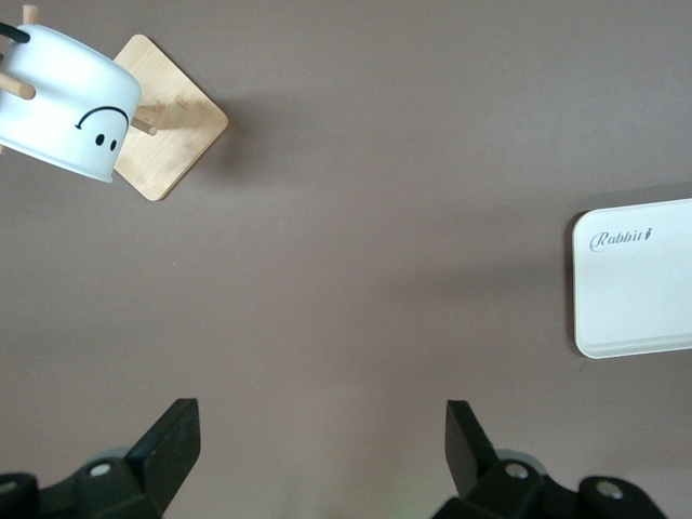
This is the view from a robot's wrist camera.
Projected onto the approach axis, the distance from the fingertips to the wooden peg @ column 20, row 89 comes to 9.7 cm.
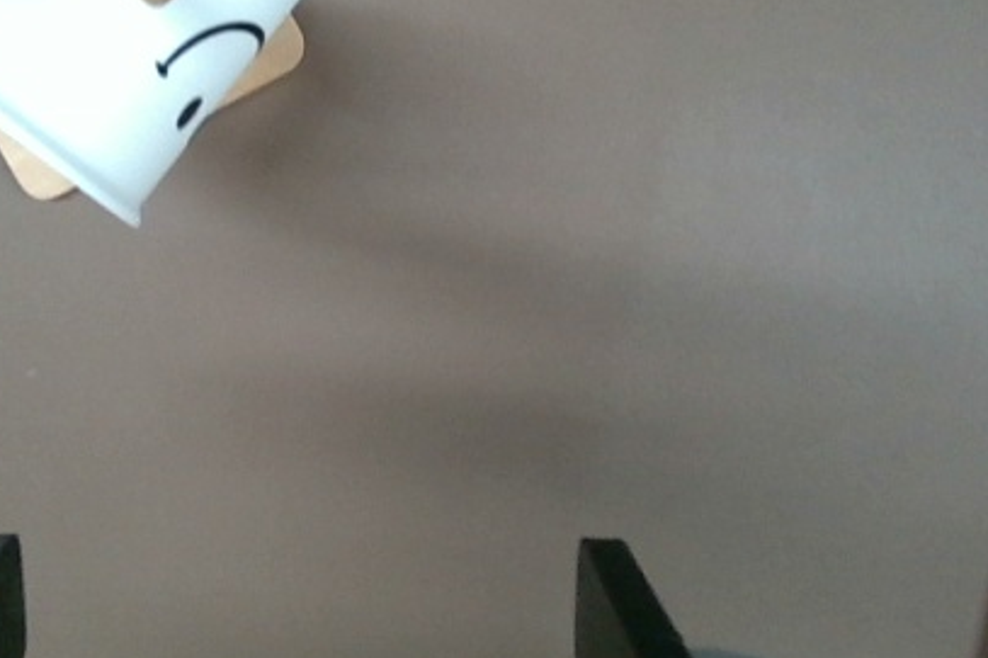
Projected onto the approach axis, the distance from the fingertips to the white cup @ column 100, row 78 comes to 4.5 cm.
